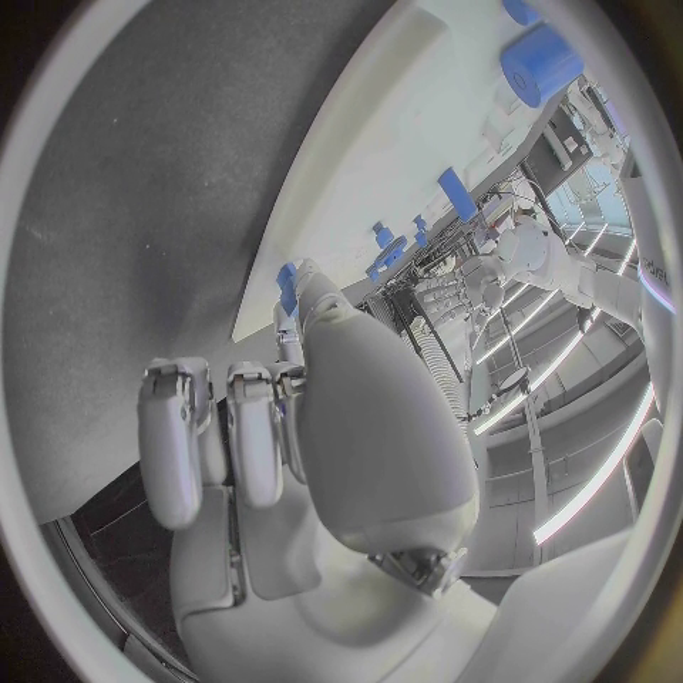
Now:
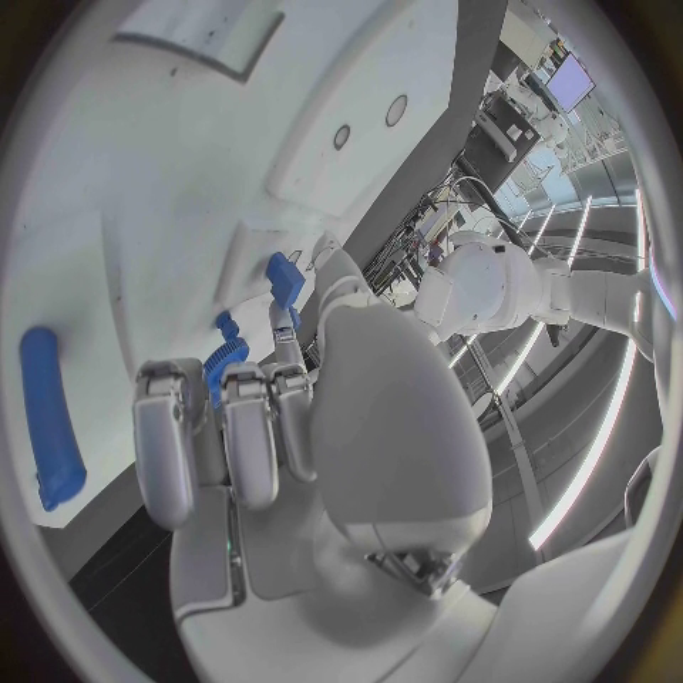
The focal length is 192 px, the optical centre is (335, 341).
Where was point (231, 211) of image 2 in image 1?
[457, 171]
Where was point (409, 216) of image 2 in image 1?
[480, 198]
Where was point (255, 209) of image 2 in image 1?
[459, 174]
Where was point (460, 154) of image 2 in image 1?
[524, 159]
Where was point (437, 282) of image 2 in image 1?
[510, 237]
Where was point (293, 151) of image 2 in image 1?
[479, 161]
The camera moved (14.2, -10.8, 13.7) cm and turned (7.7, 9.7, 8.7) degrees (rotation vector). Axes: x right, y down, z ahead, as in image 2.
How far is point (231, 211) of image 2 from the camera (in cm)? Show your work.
In image 1: (457, 171)
Lens distortion: too large to triangulate
Depth ≈ 7.7 cm
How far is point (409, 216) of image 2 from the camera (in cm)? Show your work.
In image 1: (480, 198)
Lens distortion: too large to triangulate
Depth ≈ 47.0 cm
